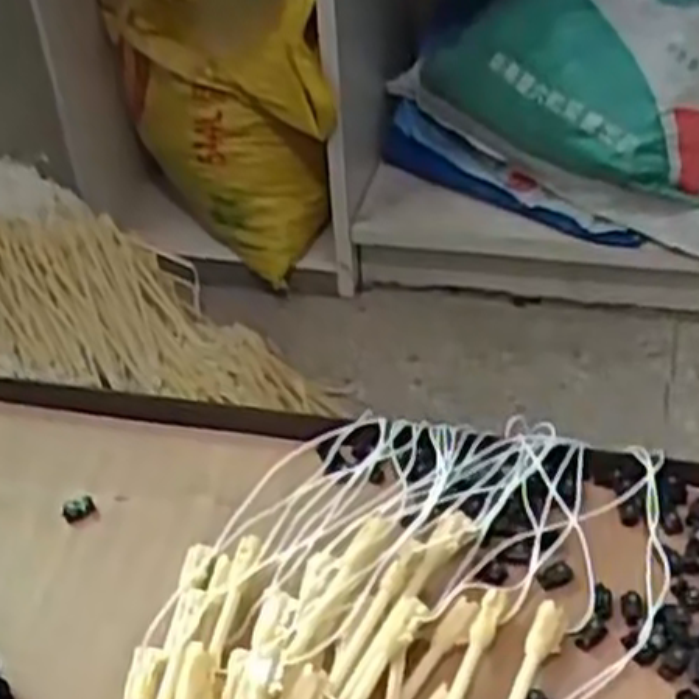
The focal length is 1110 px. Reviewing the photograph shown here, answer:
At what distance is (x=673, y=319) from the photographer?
161.4cm

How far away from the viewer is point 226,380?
1.267m

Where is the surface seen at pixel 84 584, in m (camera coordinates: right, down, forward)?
(-0.121, 0.107, 0.502)

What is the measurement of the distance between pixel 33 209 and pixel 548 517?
1000 millimetres

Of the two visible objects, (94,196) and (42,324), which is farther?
(94,196)

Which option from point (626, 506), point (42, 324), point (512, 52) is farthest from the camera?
point (512, 52)

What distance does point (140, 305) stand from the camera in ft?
4.295

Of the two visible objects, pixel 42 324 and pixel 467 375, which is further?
pixel 467 375

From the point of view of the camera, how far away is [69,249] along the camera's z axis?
1.292 metres

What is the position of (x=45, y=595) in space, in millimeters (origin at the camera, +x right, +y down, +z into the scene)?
(-137, 111, 496)

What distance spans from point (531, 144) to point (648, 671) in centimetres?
121.3

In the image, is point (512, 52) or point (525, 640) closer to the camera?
point (525, 640)

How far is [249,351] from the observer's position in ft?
4.372

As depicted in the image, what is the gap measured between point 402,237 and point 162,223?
1.710ft

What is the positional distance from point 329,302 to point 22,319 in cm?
63.0

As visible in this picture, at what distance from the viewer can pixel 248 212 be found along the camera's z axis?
1643 mm

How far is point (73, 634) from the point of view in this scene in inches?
18.92

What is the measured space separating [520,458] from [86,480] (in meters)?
0.211

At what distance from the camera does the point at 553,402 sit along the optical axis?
4.997 feet

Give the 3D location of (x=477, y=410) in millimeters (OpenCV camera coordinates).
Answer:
(171, 82, 1485)

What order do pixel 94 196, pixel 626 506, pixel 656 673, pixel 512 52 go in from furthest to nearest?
1. pixel 94 196
2. pixel 512 52
3. pixel 626 506
4. pixel 656 673

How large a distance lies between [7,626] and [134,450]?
113 millimetres

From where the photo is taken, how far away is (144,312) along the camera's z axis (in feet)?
4.271
